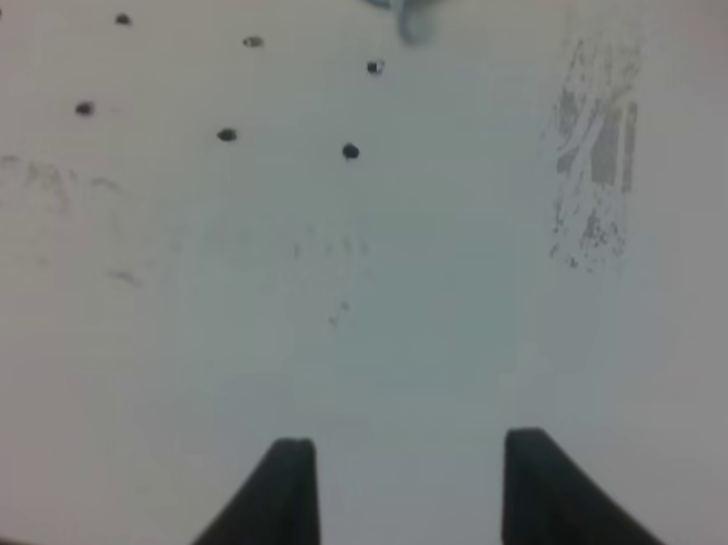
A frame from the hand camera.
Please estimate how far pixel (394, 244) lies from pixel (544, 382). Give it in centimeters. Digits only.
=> 10.4
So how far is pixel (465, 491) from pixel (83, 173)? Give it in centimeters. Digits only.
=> 26.0
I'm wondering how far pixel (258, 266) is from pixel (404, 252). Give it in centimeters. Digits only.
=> 7.6
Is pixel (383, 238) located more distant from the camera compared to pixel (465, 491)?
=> Yes.
